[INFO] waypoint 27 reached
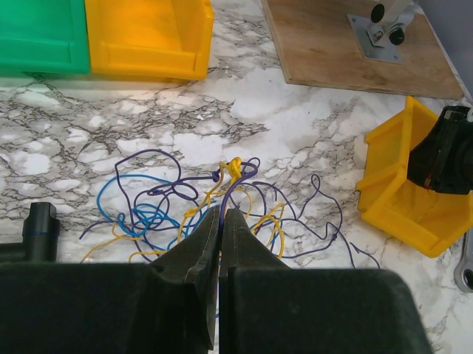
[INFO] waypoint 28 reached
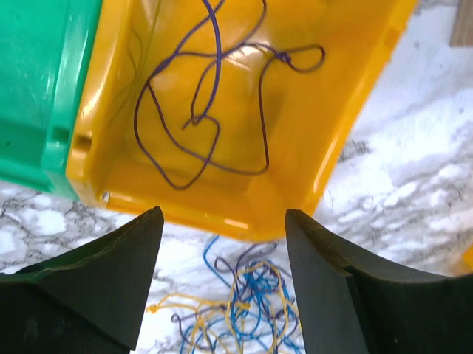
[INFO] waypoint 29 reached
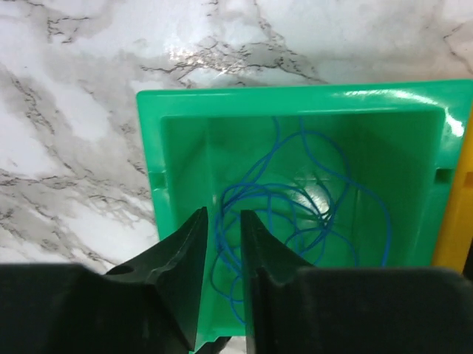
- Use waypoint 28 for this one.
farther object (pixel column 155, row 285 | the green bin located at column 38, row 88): Pixel column 155, row 285.
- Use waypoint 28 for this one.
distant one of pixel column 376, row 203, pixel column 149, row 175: Pixel column 376, row 203.
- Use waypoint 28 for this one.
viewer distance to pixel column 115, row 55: 11.5 cm.
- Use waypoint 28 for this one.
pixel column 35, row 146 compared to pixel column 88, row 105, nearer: Pixel column 88, row 105.
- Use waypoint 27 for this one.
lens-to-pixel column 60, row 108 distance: 28.4 cm.
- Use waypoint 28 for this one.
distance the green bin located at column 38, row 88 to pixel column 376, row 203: 27.0 cm.
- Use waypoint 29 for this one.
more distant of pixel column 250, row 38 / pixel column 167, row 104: Pixel column 250, row 38.
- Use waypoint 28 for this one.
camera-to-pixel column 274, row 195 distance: 19.0 cm.
